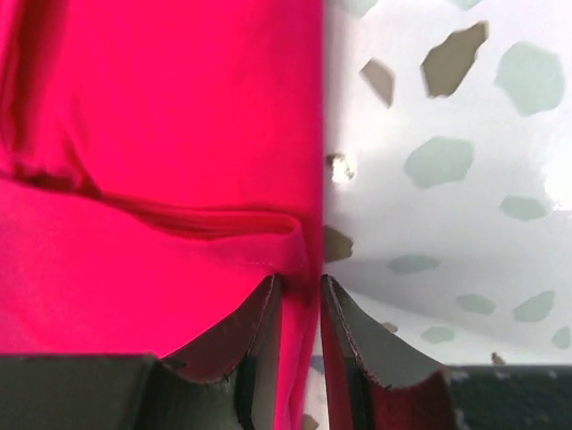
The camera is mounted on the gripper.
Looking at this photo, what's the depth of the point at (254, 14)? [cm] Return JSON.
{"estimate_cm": 12.3}

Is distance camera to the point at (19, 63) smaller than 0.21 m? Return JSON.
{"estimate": true}

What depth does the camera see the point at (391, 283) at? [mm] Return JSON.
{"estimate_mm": 145}

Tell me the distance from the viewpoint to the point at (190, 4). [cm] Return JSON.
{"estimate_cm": 12.9}

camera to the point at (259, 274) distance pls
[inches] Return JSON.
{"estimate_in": 6.2}

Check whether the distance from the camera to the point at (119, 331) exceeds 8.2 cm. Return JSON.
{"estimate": true}

